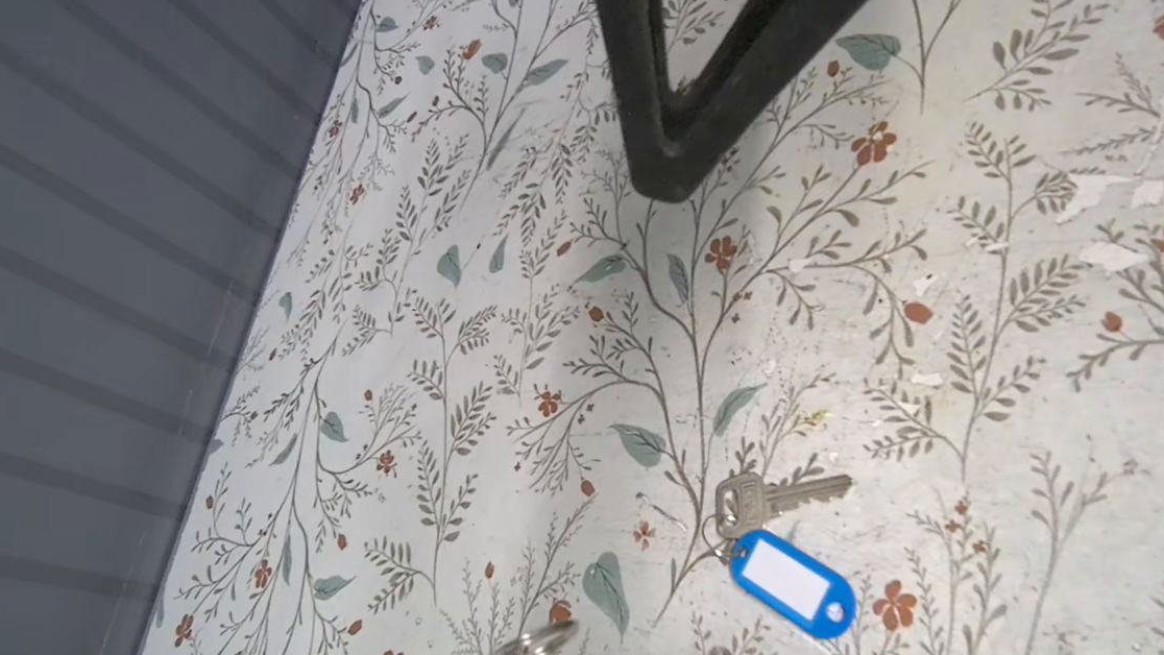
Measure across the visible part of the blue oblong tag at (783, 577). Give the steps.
Actual size ~ 5.0 cm
Endpoints: (734, 544), (852, 624)
Size in pixels = sqrt((852 - 734)**2 + (624 - 544)**2) = 143 px
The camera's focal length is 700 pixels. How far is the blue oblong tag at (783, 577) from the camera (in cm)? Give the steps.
Distance from the camera = focal length * actual size / size in pixels = 700 * 5.0 / 143 = 24.5 cm
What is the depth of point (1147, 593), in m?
0.201
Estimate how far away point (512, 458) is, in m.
0.347
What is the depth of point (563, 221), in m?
0.387
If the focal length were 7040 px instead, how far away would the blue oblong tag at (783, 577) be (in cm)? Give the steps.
Distance from the camera = focal length * actual size / size in pixels = 7040 * 5.0 / 143 = 246.2 cm
